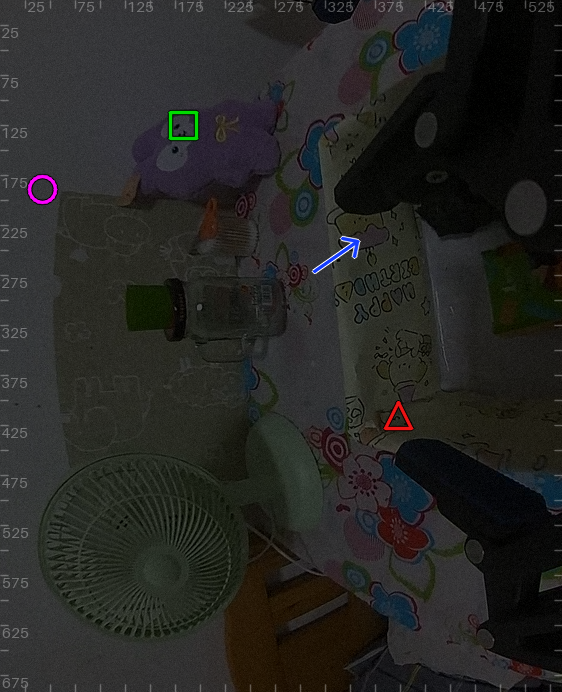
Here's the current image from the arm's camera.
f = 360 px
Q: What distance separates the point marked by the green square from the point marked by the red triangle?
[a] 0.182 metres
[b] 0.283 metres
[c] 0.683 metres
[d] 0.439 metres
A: d
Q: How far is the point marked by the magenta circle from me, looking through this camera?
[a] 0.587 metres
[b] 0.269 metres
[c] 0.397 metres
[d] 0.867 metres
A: c
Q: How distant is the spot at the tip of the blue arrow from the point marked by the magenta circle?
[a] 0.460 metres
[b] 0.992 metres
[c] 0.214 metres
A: a
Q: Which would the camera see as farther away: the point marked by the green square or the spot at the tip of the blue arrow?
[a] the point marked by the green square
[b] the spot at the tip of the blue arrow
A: a
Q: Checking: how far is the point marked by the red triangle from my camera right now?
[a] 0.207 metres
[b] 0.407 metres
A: a
